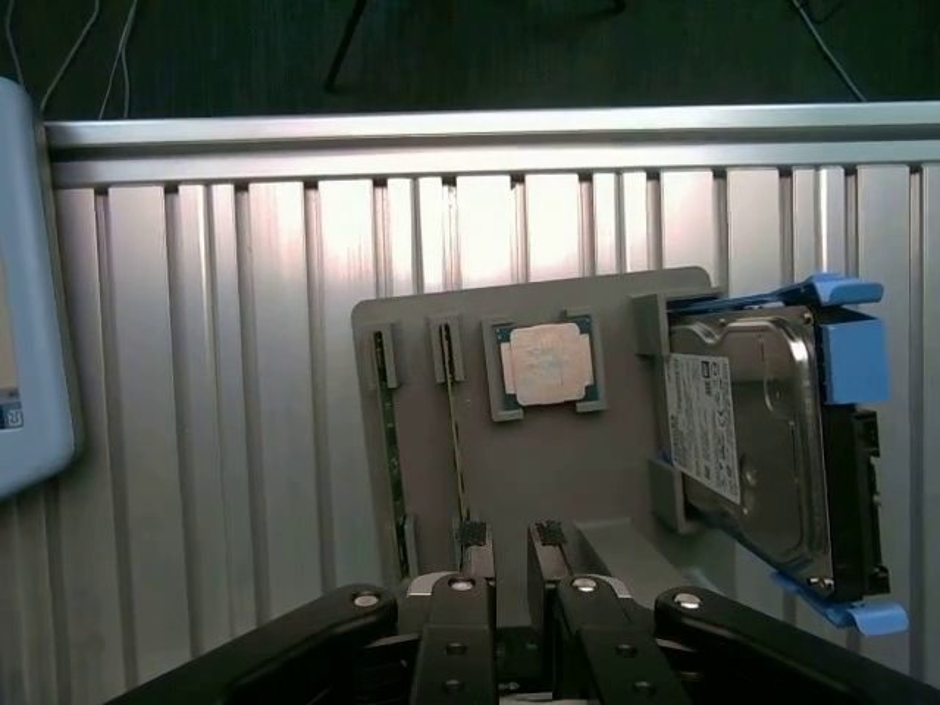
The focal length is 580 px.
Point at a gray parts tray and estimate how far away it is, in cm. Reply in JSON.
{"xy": [569, 458], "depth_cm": 33.3}
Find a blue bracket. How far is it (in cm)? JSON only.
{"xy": [886, 617], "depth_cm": 18.1}
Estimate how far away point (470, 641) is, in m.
0.086
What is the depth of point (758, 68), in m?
1.165
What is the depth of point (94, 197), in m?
0.330
